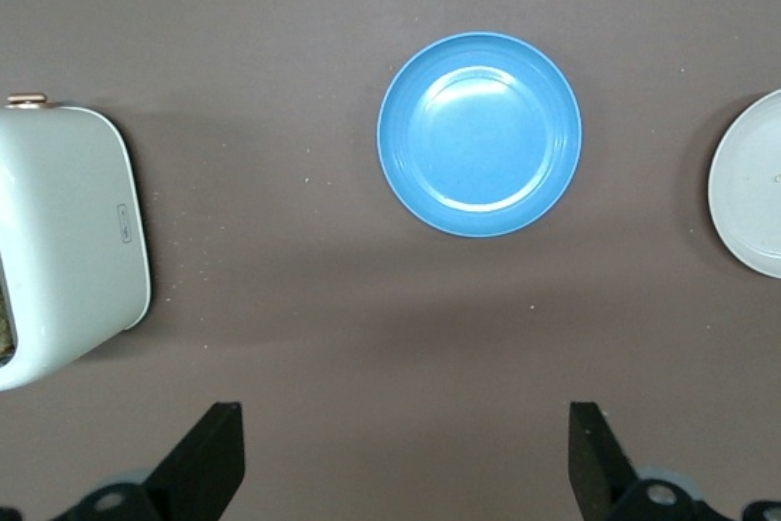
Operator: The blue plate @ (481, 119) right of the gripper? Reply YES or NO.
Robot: YES
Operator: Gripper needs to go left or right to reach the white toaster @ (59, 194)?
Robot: Left
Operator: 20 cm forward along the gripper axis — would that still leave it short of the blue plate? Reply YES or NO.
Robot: YES
